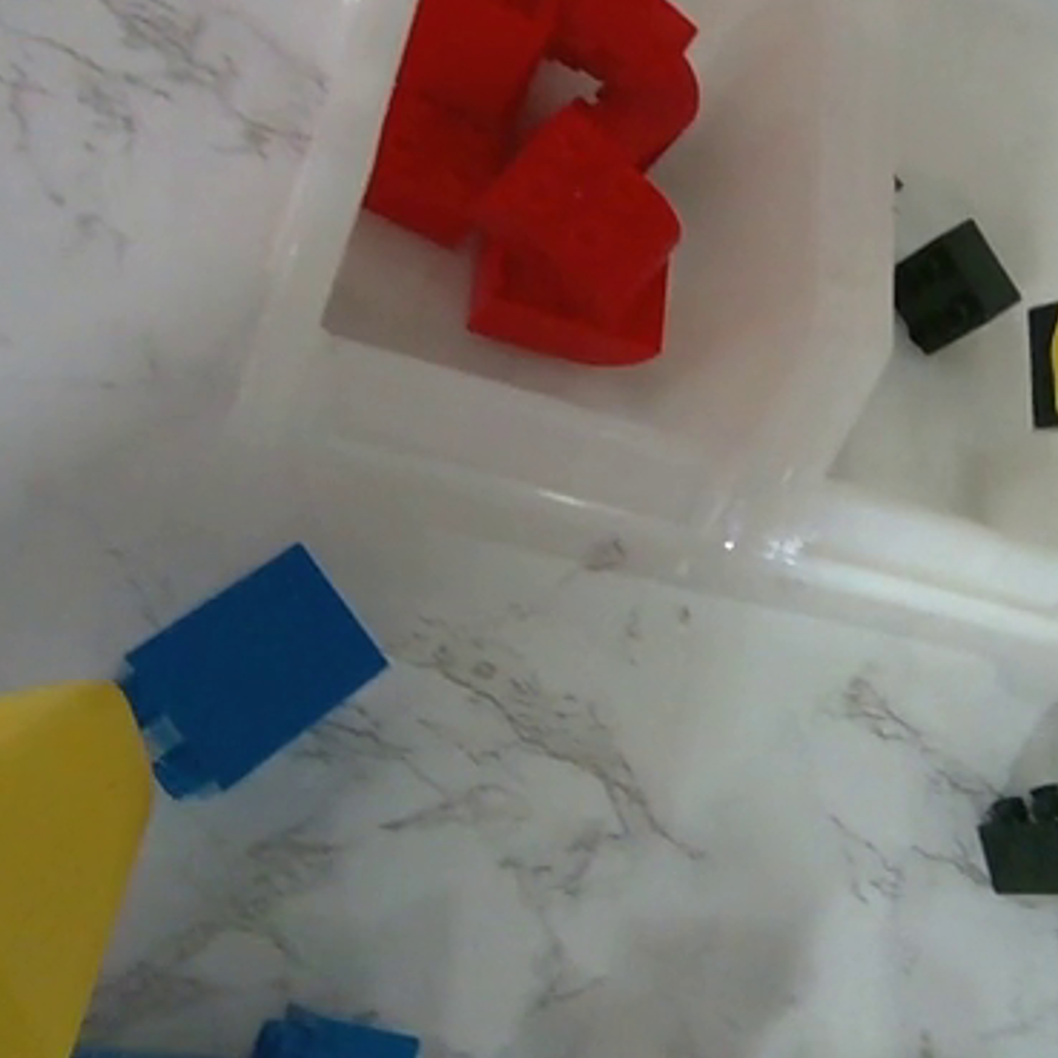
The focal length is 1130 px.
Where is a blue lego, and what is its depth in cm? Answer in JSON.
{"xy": [270, 655], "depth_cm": 21.7}
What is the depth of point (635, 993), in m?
0.260
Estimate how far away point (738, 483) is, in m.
0.268
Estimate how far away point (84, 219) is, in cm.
25.9
